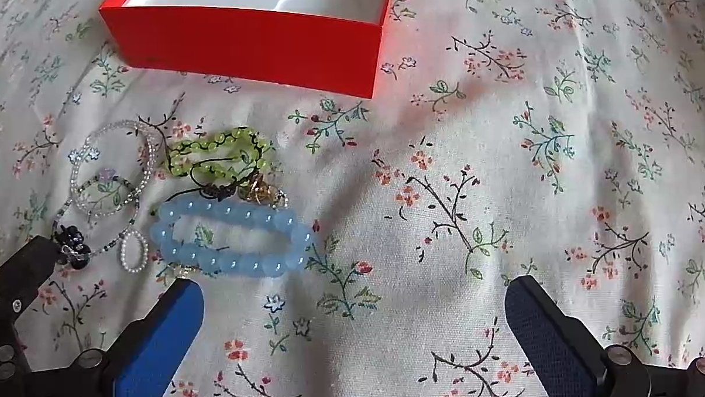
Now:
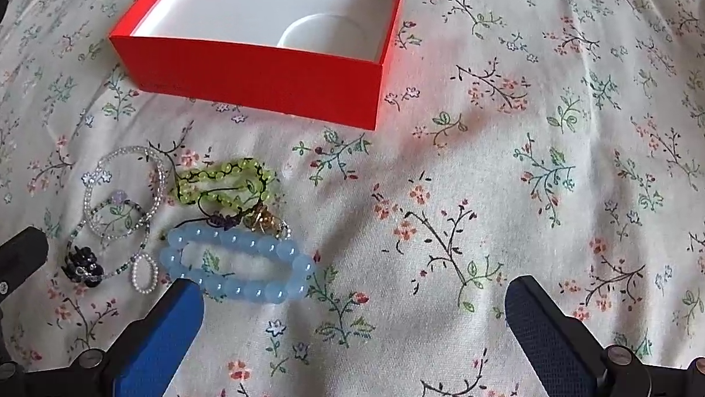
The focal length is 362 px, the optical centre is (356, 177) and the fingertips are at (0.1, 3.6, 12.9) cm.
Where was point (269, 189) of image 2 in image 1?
[265, 157]
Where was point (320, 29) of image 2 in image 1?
out of view
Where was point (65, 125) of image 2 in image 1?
[52, 104]
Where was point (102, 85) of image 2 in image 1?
[90, 63]
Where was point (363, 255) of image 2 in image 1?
[365, 222]
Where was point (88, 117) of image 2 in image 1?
[75, 95]
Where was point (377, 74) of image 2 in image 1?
[376, 36]
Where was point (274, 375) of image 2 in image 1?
[274, 353]
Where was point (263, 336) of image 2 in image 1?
[261, 313]
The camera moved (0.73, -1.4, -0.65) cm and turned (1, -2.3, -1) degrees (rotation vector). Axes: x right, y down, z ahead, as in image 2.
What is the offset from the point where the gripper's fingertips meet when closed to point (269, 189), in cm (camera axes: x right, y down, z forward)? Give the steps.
In image 1: (265, 157)
Lens distortion: small
Corrected for the turn = (265, 157) rotated by (-1, 2.3, 1) degrees = (281, 162)
Disparity in y = 162 - 189 = -27 px
Pixels from centre = 162 - 177 = -15 px
Depth = (focal length * move down - pixels from centre * move ahead) / disparity = (362 * (-1.4) - (-15) * (-0.65)) / (-27) = (-506.8 - 9.75) / (-27) = -516.55 / (-27) = 19.1 cm
Right of the camera = (x - centre x) * depth / focal length = (269 - 356) * 19.1 / 362 = -4.6 cm
Down from the camera = (y - centre y) * depth / focal length = (189 - 177) * 19.1 / 362 = 0.6 cm
Offset = (right, down, depth) - fingertips = (-4.6, 0.6, 19.1) - (0.1, 3.6, 12.9) = (-4.7, -3.0, 6.2) cm
Between the fingers? no
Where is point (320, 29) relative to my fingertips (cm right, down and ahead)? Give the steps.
In image 1: out of view, so can't triangulate
Depth ≈ 20.6 cm
Right of the camera ≈ -2.1 cm
Down from the camera ≈ -9.0 cm
Offset = (right, down, depth) - fingertips = (-2.1, -9.0, 20.6) - (0.1, 3.6, 12.9) = (-2.2, -12.6, 7.7) cm
Between the fingers? no
